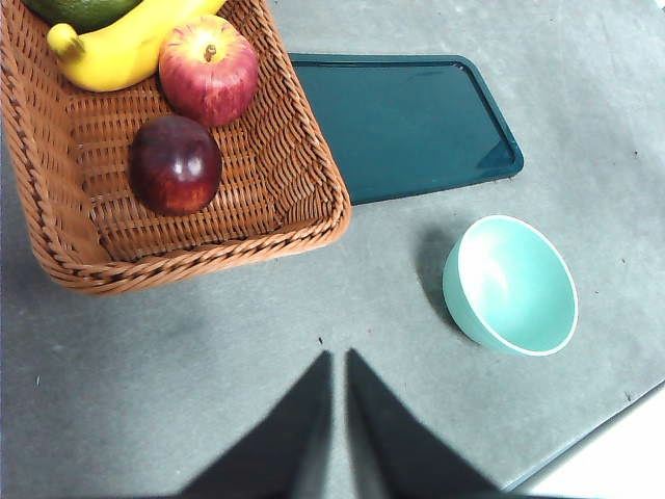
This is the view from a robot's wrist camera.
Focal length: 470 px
Width of the plum please. Report lengths in m. -> 0.057
